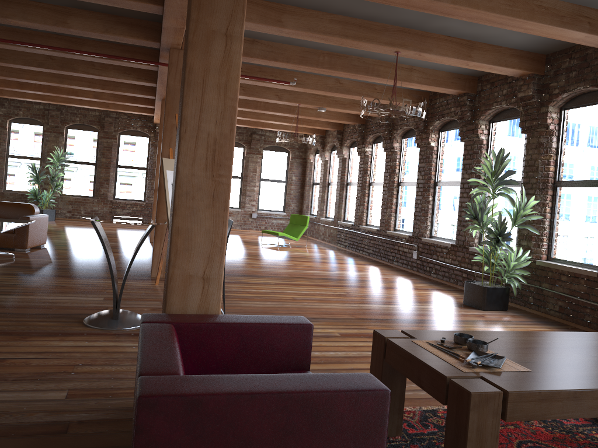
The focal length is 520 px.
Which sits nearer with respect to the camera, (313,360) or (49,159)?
(313,360)

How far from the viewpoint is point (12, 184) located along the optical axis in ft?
48.7

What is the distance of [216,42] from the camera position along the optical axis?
272 centimetres

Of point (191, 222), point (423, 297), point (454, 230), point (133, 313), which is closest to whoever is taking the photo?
point (191, 222)

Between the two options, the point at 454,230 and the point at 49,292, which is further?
the point at 454,230

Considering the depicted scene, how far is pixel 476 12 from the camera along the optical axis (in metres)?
4.88

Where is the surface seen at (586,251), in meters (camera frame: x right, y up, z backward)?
(3.45, -0.62, -6.21)

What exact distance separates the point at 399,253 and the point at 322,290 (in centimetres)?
369

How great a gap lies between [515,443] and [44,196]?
14485 mm

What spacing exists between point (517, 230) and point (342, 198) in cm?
686

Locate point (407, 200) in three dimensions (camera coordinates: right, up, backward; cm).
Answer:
(221, -2, -1058)

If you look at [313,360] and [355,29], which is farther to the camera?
[355,29]

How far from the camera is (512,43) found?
21.3ft

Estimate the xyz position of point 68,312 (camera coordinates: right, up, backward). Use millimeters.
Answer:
(-2124, -1039, -4757)

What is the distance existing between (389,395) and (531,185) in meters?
5.91

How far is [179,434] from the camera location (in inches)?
63.7

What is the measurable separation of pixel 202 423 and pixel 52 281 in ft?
17.0

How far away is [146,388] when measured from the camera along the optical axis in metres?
1.65

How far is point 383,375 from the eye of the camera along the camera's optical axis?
2.71 meters

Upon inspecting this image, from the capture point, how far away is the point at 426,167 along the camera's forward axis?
965 centimetres

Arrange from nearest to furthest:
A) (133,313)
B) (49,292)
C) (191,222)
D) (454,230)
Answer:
(191,222), (133,313), (49,292), (454,230)

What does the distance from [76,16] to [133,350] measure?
4667mm

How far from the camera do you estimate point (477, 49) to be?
6521 mm
